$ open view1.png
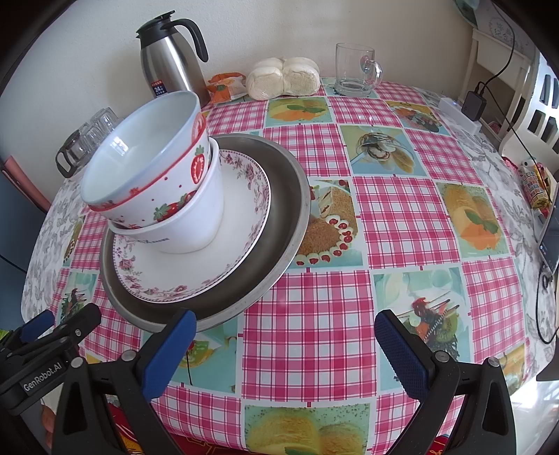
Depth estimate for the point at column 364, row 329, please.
0.176 m.
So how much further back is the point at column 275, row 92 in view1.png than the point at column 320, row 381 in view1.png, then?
0.193 m.
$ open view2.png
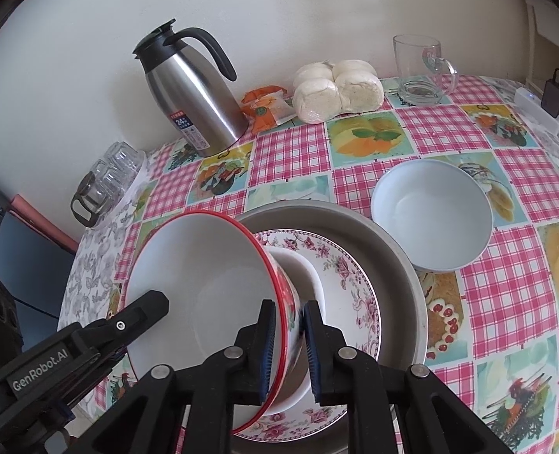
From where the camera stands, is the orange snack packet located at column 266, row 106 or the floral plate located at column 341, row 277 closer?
The floral plate.
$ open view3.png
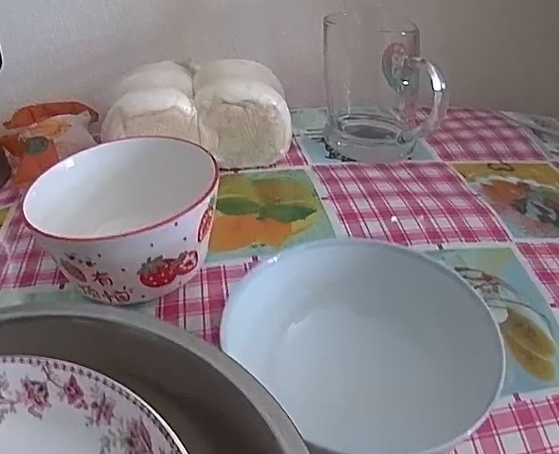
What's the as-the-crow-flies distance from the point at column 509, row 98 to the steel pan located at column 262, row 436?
0.595 m.
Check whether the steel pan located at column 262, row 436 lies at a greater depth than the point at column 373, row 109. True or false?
False.
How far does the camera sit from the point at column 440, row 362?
0.206 m.
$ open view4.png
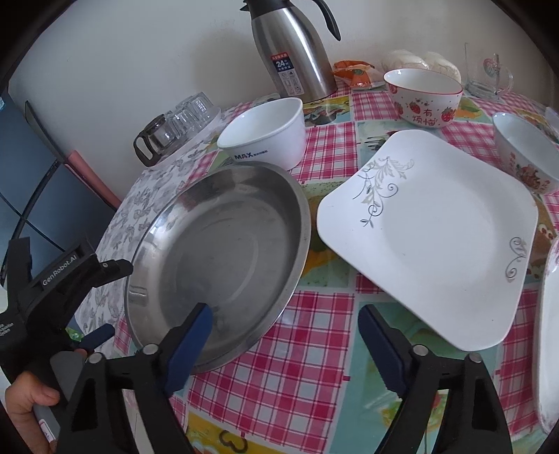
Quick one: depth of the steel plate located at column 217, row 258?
0.218 m.
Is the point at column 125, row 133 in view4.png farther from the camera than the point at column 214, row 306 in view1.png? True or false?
True.
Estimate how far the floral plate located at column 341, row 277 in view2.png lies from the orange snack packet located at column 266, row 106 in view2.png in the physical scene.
0.330 m.
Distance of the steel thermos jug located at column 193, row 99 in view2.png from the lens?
0.348 m.
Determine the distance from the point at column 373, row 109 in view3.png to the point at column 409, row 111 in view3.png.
0.031 m.
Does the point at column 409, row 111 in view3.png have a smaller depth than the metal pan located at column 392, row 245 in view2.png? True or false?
False.
